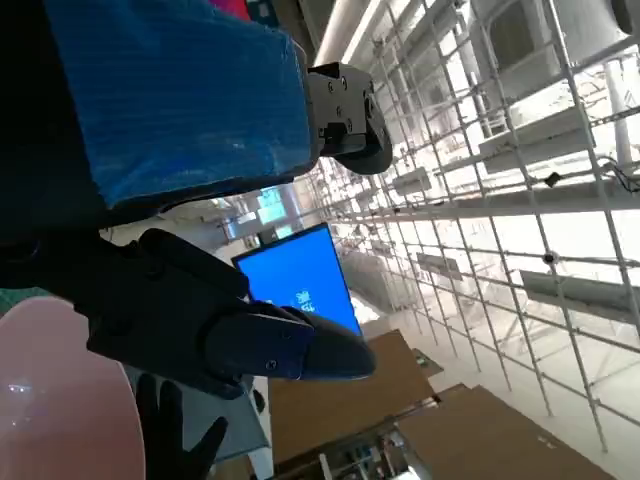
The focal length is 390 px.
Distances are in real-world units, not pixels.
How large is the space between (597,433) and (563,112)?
234.1 cm

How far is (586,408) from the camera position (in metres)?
3.00

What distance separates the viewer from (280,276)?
123.9cm

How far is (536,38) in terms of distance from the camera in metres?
2.55

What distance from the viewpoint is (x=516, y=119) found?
9.667 feet

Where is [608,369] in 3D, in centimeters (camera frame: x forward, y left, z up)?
(283.8, -211.9, -92.8)

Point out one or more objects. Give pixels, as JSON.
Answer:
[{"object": "blue tape", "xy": [179, 90]}]

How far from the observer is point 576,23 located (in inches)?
91.66

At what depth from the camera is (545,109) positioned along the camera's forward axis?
8.790 feet

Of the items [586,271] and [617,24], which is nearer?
[617,24]

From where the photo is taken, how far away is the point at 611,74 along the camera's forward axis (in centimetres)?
224.5

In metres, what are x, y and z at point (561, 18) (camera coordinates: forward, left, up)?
(2.399, -1.500, 1.385)

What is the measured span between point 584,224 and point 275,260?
7.941 ft

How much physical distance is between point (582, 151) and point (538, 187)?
43.5 cm

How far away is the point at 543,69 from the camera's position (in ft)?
8.44

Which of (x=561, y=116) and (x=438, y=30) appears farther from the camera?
(x=438, y=30)

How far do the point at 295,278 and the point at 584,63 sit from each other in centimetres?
232.7

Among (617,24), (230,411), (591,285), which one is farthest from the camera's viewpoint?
(591,285)
